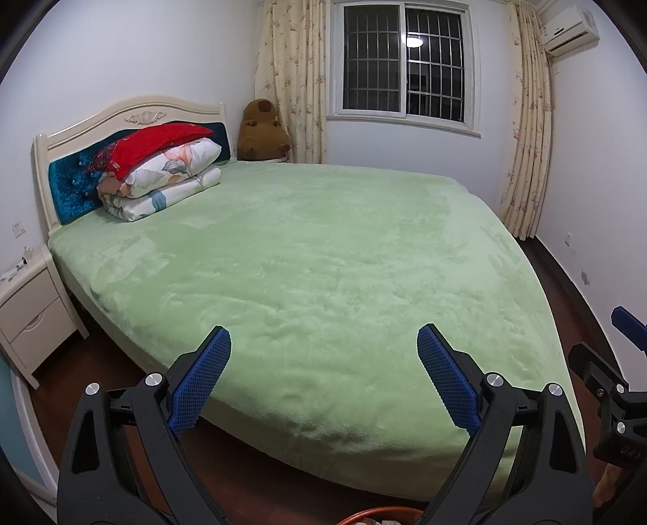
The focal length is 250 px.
The camera is separated from the surface at <252, 143> by 2.13 metres.
Of the surface at <417, 118> and the surface at <447, 379>, the one with the larger depth is the surface at <417, 118>.
Weighing the surface at <244, 130> against the surface at <257, 231> for camera distance, the nearer is the surface at <257, 231>.
The straight-line distance between the surface at <252, 143> and the surface at <244, 130> is 0.21 metres.
The camera depth at the surface at <228, 232> is 0.70 metres.
